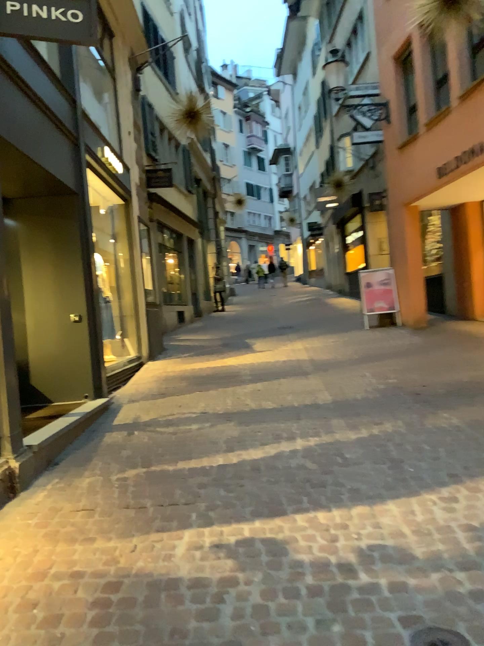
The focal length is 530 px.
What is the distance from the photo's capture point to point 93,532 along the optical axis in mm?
2812

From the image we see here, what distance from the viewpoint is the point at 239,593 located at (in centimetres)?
219

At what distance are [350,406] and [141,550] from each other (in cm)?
285

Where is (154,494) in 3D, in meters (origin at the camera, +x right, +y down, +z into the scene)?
(-0.53, 1.09, 3.26)

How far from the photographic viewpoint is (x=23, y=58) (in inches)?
169

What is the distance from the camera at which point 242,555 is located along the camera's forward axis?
2486mm

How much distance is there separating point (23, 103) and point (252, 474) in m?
3.37

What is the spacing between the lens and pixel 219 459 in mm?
3836

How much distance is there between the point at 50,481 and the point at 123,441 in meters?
0.87

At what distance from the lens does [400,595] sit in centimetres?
210

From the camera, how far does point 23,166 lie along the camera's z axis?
464 cm

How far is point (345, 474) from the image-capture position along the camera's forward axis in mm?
3373

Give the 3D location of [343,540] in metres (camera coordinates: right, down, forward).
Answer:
(0.49, 1.08, 2.56)

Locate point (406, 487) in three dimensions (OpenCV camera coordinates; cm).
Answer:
(96, 99, 309)

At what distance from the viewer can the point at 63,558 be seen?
2572mm

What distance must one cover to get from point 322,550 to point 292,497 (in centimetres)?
63

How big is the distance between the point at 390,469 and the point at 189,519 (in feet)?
4.37
